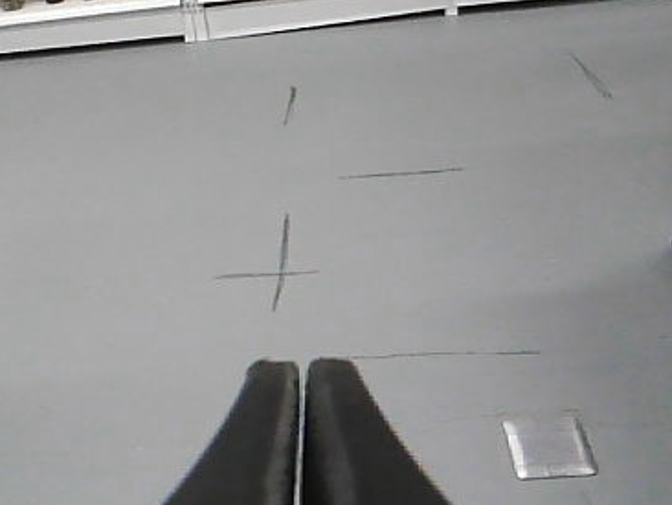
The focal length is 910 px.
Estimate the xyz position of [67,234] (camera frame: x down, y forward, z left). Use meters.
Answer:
(-0.043, 2.116, 0.632)

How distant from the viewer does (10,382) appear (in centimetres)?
165.9

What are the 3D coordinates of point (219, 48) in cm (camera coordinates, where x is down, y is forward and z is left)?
(-71.9, 315.5, 41.2)

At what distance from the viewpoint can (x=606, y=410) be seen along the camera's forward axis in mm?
1468

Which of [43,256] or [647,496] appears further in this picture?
[43,256]

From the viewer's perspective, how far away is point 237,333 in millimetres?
1723

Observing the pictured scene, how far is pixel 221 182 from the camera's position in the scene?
7.458 feet

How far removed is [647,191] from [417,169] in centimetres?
52.7

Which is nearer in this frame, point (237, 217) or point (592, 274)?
point (592, 274)

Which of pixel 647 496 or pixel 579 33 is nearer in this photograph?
pixel 647 496

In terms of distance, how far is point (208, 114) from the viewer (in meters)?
2.65

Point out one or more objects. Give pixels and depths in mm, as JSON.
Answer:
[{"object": "metal floor plate", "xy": [548, 443], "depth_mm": 1422}]

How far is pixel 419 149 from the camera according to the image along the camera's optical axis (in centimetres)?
231.5

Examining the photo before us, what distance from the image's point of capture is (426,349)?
5.358 ft

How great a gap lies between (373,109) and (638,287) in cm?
106.3

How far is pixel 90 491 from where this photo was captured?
1413 mm

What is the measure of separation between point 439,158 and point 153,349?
922 millimetres

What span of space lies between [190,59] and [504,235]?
5.165 ft
